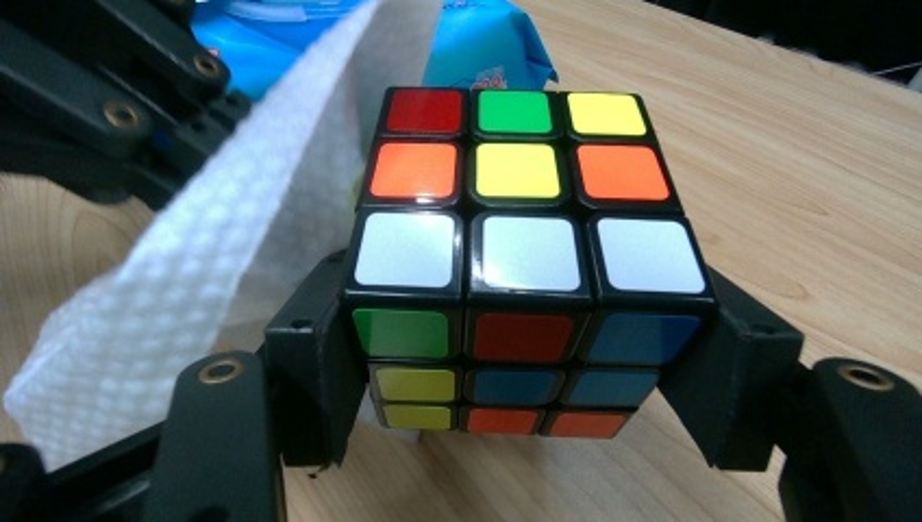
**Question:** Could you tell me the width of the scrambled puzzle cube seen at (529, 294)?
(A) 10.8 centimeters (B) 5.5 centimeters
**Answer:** B

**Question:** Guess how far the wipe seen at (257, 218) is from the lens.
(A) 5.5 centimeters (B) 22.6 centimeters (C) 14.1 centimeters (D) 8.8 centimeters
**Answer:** D

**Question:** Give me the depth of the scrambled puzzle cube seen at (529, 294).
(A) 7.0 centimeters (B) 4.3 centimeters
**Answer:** A

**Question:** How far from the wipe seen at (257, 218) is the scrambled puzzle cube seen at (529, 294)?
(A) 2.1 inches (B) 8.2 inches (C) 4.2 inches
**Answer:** A

